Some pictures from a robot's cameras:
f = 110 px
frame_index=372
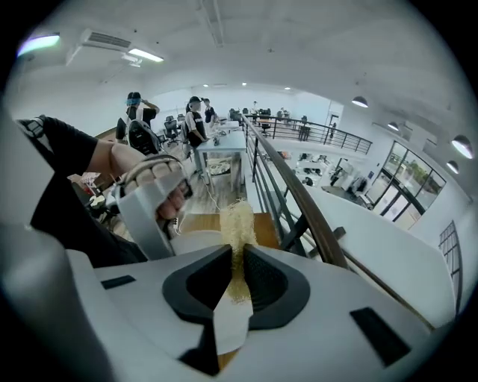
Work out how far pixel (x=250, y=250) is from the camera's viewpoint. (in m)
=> 0.09
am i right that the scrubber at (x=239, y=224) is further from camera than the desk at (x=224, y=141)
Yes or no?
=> No
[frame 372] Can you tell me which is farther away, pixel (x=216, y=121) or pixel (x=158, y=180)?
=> pixel (x=216, y=121)
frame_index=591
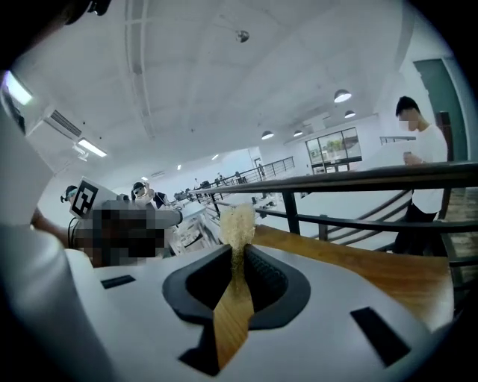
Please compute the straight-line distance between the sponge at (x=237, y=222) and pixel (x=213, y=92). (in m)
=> 3.86
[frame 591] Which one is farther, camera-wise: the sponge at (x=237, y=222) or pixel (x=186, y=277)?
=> sponge at (x=237, y=222)
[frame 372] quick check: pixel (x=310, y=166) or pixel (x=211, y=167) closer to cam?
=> pixel (x=211, y=167)
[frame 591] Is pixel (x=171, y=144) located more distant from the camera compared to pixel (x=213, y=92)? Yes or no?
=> Yes
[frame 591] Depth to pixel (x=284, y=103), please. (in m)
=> 3.53
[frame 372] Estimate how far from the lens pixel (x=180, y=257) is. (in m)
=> 0.07
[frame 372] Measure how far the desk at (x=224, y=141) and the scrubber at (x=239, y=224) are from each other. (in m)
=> 2.08
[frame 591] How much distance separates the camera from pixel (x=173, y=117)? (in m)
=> 2.98
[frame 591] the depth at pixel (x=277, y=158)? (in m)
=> 6.43
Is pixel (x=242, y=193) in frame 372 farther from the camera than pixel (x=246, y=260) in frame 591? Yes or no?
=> Yes
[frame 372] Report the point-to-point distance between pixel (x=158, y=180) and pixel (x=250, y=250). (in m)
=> 0.12
